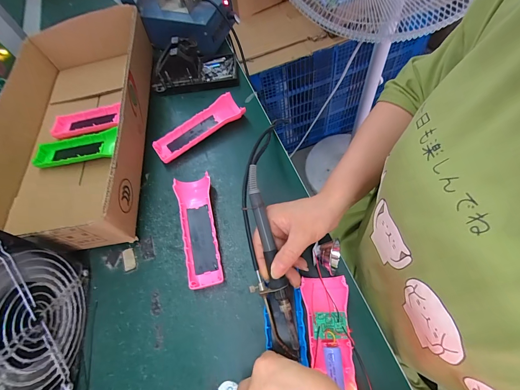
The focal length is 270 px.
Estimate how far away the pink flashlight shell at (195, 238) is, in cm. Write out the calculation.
Opposite edges: (190, 181), (208, 287)
Physical size ≈ 14.4 cm
Size in pixels = √((208 - 190)² + (287 - 181)²) = 108 px
Depth = focal length · physical size / size in pixels = 270 · 14.4 / 108 = 36.0 cm
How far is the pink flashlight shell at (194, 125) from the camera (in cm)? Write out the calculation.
Opposite edges: (157, 153), (236, 103)
Physical size ≈ 15.3 cm
Size in pixels = √((236 - 157)² + (153 - 103)²) = 93 px
Depth = focal length · physical size / size in pixels = 270 · 15.3 / 93 = 44.4 cm
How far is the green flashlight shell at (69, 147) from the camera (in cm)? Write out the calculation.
Opposite edges: (31, 161), (116, 141)
Physical size ≈ 13.9 cm
Size in pixels = √((116 - 31)² + (161 - 141)²) = 87 px
Depth = focal length · physical size / size in pixels = 270 · 13.9 / 87 = 43.1 cm
